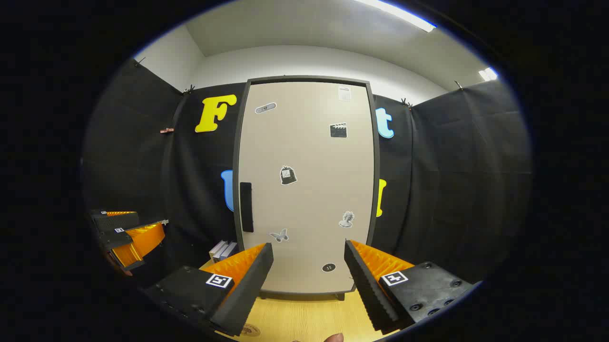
Let me check the distance from the surface at x=176, y=156 to the tall beige cabinet door at pixel x=307, y=185. They're about 92.3 cm apart.
Between the surface at x=322, y=237 and the surface at x=427, y=239, how far is it? Estimated: 86.4 cm.
Which of these is closer to the viewer: the surface at x=208, y=166 or the tall beige cabinet door at pixel x=307, y=185? That's the tall beige cabinet door at pixel x=307, y=185.
Tell which is farther away: the surface at x=176, y=156 or the surface at x=309, y=211. The surface at x=176, y=156, it's more distant.
nearer the camera? the surface at x=235, y=187 or the surface at x=427, y=239 The nearer one is the surface at x=235, y=187.
